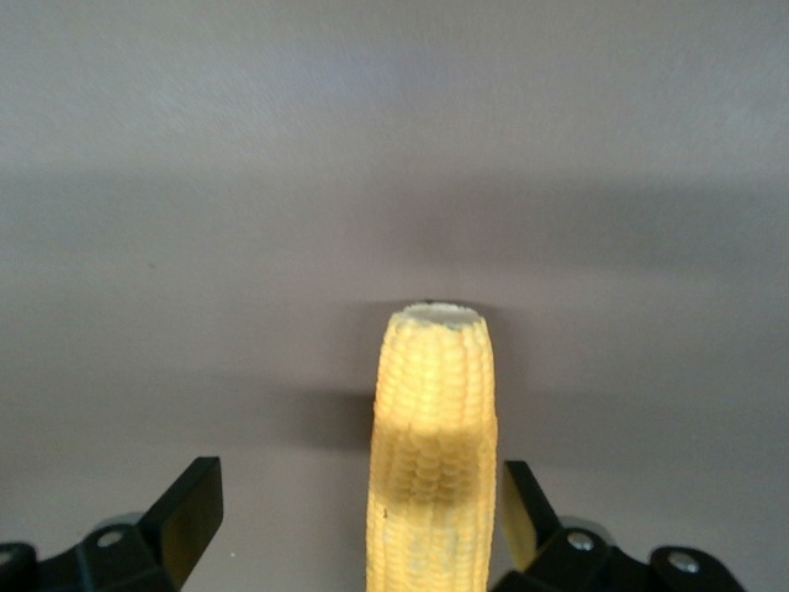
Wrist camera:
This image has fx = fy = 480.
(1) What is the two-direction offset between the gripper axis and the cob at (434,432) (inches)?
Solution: right 0.9 inches, up 0.7 inches
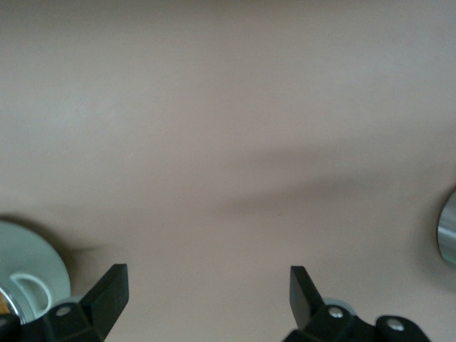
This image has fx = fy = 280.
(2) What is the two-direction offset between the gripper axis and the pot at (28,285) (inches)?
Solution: left 10.9 inches, down 5.1 inches
